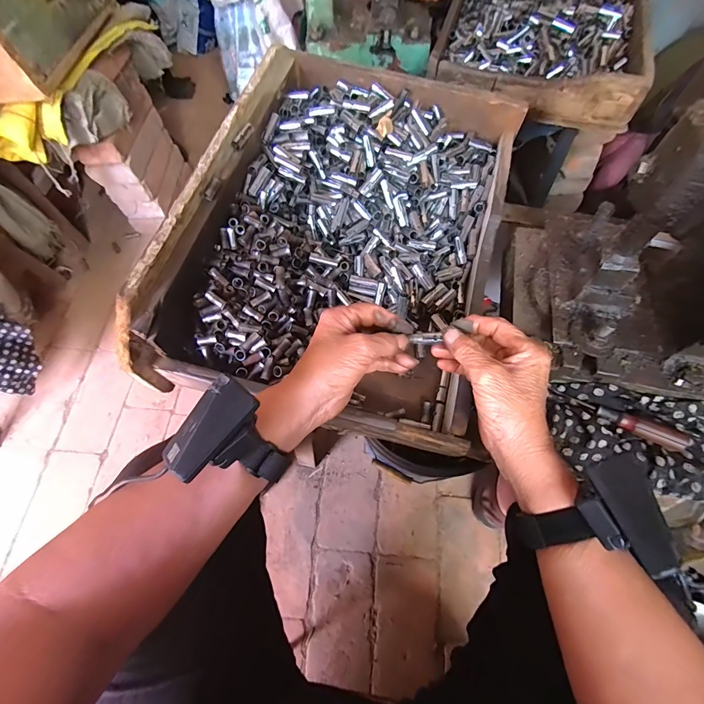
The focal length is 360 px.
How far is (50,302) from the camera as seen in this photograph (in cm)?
94.2

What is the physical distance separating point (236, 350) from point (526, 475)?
1.010 feet

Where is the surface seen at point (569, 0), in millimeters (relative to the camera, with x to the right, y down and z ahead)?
(391, -632, 652)

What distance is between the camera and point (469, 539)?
699 millimetres

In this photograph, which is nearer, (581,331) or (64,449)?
(581,331)

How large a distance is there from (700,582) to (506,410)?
60.7 centimetres

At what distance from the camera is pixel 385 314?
345 millimetres

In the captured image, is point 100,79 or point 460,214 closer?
point 460,214

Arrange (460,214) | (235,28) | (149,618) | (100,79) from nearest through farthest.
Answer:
(149,618) < (460,214) < (100,79) < (235,28)

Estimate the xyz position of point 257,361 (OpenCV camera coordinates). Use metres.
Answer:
(-0.106, 0.011, 0.408)

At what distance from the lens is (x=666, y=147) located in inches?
10.84

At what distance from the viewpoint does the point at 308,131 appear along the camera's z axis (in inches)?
18.93

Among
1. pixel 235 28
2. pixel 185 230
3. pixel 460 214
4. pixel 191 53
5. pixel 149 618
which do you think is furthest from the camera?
pixel 191 53

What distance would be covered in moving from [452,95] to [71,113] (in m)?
0.732

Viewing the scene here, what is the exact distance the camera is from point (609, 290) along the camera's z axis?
0.392 m

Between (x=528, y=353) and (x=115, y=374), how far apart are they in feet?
2.991

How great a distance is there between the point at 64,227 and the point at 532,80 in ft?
3.649

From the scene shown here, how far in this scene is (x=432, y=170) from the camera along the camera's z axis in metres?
0.502

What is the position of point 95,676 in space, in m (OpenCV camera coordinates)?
(-0.155, 0.196, 0.220)

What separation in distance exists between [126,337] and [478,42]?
27.75 inches

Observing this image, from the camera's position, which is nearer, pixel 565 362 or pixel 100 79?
pixel 565 362

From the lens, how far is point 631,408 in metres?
0.404

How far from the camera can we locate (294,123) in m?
0.480
